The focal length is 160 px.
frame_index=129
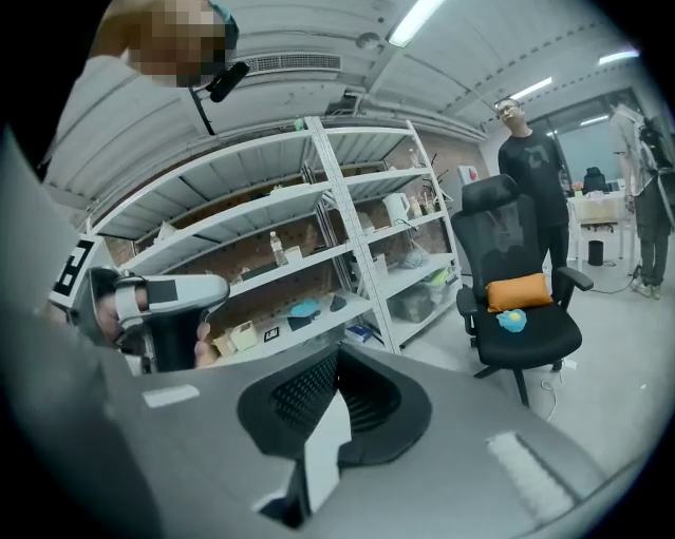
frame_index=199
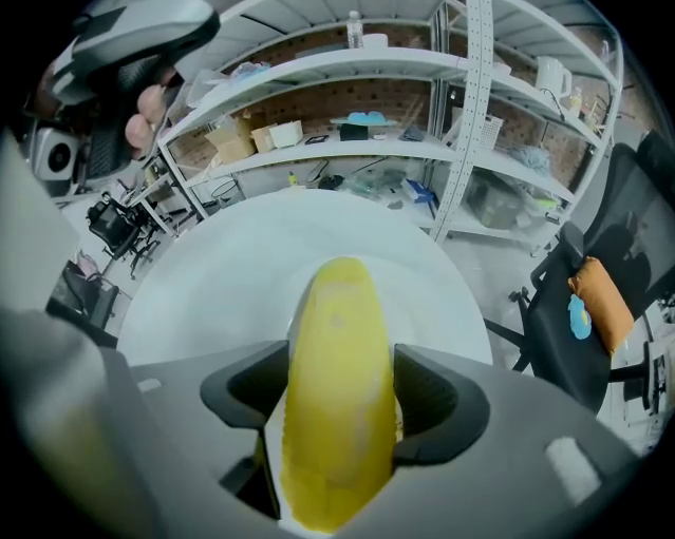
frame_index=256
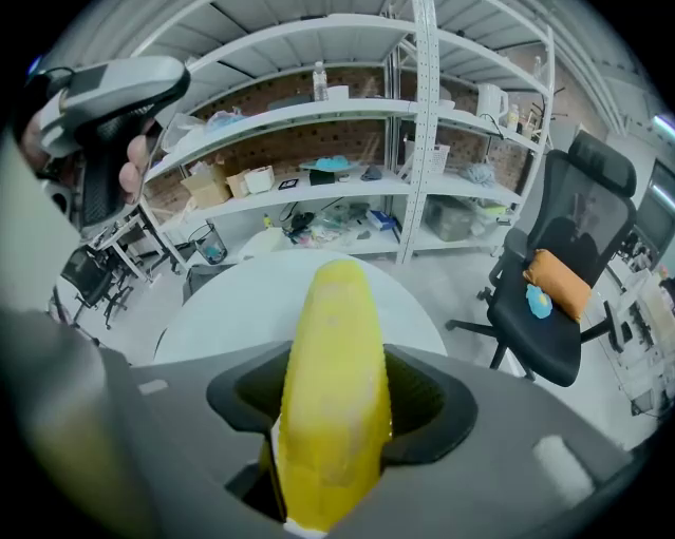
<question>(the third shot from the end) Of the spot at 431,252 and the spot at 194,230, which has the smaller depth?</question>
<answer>the spot at 194,230</answer>
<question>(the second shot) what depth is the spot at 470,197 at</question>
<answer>0.836 metres</answer>
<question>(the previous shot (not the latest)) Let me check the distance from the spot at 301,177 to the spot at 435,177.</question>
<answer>1.162 metres</answer>
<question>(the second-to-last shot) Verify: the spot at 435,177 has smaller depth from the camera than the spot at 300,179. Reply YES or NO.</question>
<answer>YES</answer>
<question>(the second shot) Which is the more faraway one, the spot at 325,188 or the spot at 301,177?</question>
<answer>the spot at 301,177</answer>
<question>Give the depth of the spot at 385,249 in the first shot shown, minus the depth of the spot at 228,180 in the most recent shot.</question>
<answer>1.008 metres</answer>
